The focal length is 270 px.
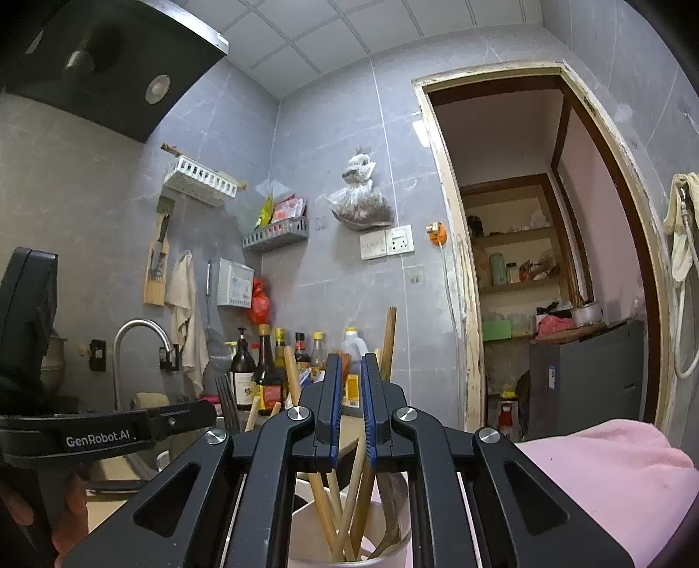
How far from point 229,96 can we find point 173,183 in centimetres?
63.7

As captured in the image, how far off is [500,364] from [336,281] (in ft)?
5.05

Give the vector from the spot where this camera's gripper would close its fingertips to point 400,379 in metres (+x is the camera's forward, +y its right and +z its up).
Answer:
(0.613, 0.155, -0.217)

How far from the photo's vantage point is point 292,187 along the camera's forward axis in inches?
42.32

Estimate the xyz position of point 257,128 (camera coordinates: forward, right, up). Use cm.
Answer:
(110.9, -44.9, 81.6)

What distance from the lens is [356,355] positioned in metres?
0.73

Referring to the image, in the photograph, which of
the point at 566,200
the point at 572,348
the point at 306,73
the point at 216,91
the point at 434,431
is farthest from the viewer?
the point at 566,200

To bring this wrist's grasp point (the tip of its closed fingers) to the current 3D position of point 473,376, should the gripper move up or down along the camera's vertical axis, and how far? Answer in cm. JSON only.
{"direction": "down", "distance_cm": 19.7}

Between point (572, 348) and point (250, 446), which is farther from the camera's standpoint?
point (572, 348)

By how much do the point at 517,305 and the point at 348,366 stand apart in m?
1.62

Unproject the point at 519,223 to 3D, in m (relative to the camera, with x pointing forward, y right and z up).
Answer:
(1.794, 1.387, 0.545)

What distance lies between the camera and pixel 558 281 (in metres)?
1.58

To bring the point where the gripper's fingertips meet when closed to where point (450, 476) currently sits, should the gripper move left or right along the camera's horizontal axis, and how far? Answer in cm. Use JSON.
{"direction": "right", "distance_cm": 2.5}

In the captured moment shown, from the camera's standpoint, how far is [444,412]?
66.7 centimetres

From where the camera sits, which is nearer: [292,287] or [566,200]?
[292,287]

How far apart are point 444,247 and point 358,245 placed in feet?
0.93

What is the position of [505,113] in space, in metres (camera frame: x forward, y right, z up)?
(1.295, 1.083, 1.219)

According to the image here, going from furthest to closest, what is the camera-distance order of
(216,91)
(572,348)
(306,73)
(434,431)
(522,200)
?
(522,200), (306,73), (216,91), (572,348), (434,431)

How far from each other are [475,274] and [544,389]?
0.78m

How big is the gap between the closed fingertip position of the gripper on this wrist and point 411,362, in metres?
0.66

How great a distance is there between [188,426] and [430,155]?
3.108 ft

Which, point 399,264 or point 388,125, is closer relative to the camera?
point 399,264

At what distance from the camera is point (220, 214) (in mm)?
913

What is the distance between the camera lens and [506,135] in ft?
4.96

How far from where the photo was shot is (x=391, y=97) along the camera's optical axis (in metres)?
0.91

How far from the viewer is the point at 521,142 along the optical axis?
1.54 metres

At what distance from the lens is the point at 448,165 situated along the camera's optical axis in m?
0.78
